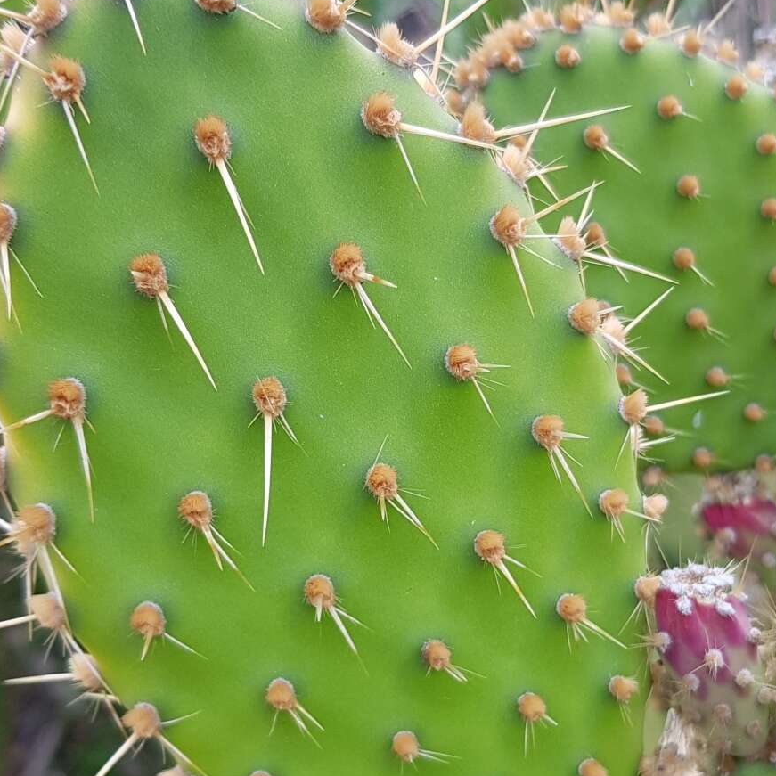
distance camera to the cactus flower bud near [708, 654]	33.0 cm
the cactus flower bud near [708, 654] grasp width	2.2 cm
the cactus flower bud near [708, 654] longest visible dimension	4.2 cm
